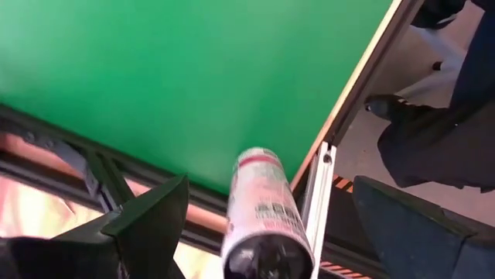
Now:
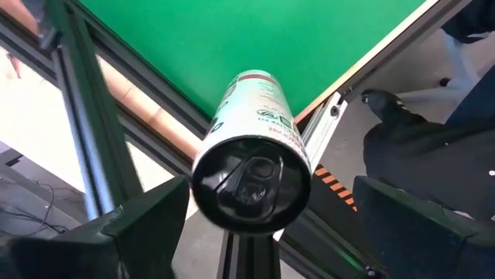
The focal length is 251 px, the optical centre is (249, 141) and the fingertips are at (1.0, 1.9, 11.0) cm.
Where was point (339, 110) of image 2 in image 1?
[330, 156]
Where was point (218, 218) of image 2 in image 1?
out of view
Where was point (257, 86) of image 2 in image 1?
[253, 174]
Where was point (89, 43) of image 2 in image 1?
[119, 175]
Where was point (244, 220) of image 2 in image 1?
out of view
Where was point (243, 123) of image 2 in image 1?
[246, 224]
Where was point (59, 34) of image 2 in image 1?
[100, 183]
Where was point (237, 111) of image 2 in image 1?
[240, 212]
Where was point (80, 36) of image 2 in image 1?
[112, 172]
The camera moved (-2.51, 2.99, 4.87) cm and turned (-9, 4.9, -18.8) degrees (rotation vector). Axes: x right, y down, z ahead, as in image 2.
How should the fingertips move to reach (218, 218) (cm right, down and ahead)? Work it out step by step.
Same point in image 1: out of view, so can't triangulate
Depth by eye ≈ 12.7 cm
Right of the camera = (x − centre x) × depth / focal length = (218 − 249) × 12.7 / 251 = -1.6 cm
Down from the camera = (y − centre y) × depth / focal length = (218 − 141) × 12.7 / 251 = 3.9 cm
From the fingertips = (right, down, depth) − fingertips = (-1.6, 3.9, 12.7) − (1.0, 1.9, 11.0) = (-2.6, 2.0, 1.7) cm
If I closed now, would that point be between the fingertips? no
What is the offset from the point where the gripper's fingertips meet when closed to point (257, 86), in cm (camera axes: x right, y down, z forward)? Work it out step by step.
Same point in image 1: (253, 174)
Lens distortion: small
Without the rotation = (253, 174) rotated by (9, -4.9, 18.8) degrees = (227, 131)
Shift in y = 131 − 86 = 45 px
Pixels from centre = 131 − 141 = -10 px
Depth = (focal length × move down − pixels from centre × move ahead) / shift = (251 × 2.99 − (-10) × 4.87) / 45 = (750.49 − (-48.7)) / 45 = 799.19 / 45 = 17.8 cm
Right of the camera = (x − centre x) × depth / focal length = (257 − 249) × 17.8 / 251 = 0.6 cm
Down from the camera = (y − centre y) × depth / focal length = (86 − 141) × 17.8 / 251 = -3.9 cm
From the fingertips = (right, down, depth) − fingertips = (0.6, -3.9, 17.8) − (1.0, 1.9, 11.0) = (-0.4, -5.8, 6.8) cm
If I closed now, would that point be between the fingertips? no
